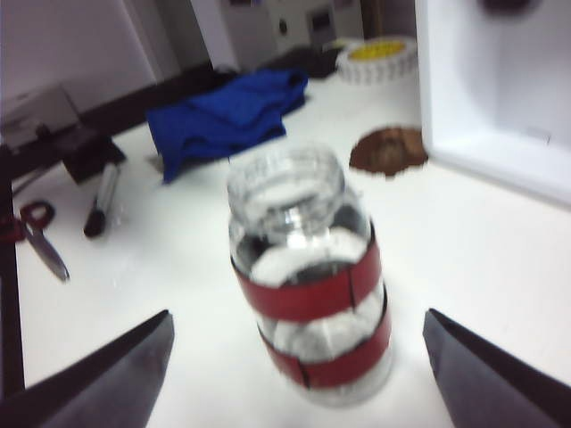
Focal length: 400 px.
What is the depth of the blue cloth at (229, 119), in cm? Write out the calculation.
Real size ~ 19.8 cm
Opposite edges: (156, 147), (302, 92)
Size in the image = sqrt((302 - 156)**2 + (147 - 92)**2) = 156 px
Depth = focal length * real size / size in the image = 400 * 19.8 / 156 = 50.8 cm
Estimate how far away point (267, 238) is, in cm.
13.8
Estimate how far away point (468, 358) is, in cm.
8.2
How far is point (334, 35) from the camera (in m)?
1.740
